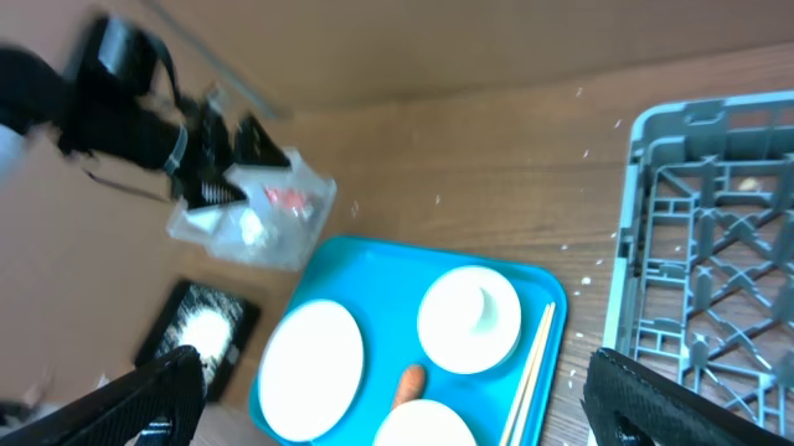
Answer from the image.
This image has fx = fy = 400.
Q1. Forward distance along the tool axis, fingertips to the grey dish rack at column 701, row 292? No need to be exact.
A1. 24cm

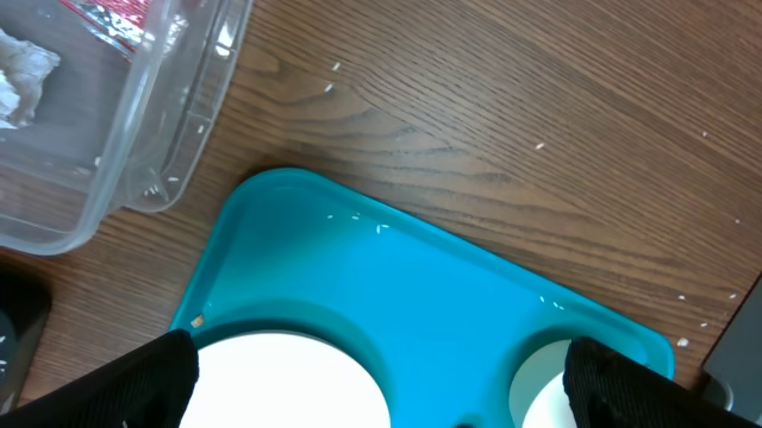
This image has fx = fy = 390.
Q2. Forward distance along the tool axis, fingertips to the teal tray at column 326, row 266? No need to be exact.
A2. 17cm

